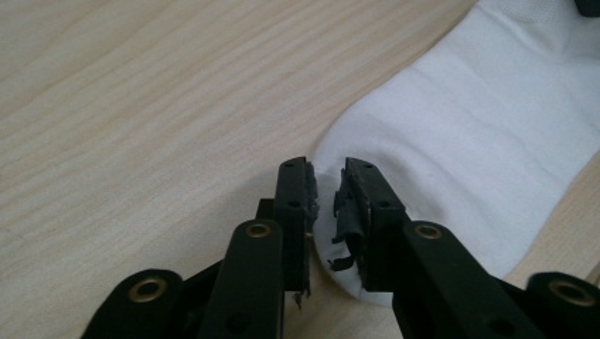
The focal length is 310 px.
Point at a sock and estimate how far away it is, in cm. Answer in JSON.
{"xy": [480, 133], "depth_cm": 13.0}
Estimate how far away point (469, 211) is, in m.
0.12
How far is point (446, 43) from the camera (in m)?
0.15
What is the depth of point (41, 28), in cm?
12.8
